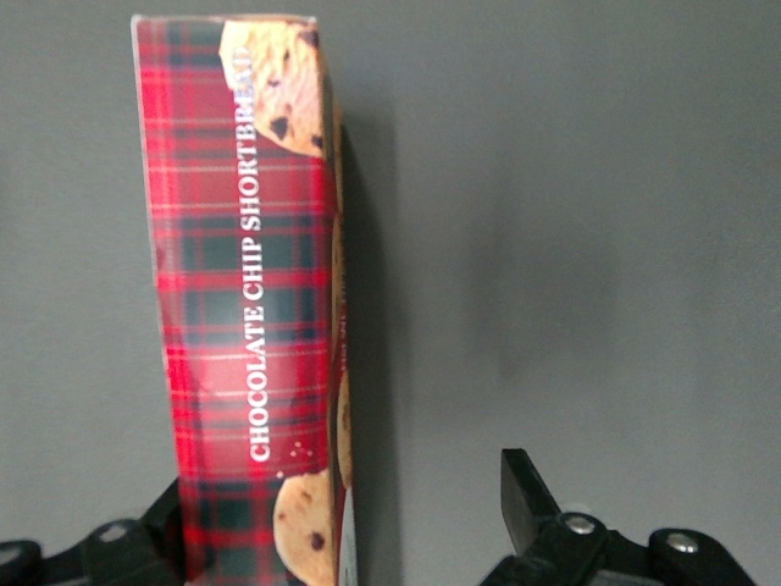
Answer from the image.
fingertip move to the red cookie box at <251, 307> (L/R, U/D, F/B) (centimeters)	left 2.0, up 6.0, back 4.8
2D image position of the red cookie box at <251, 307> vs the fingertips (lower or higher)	higher
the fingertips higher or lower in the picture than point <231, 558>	higher
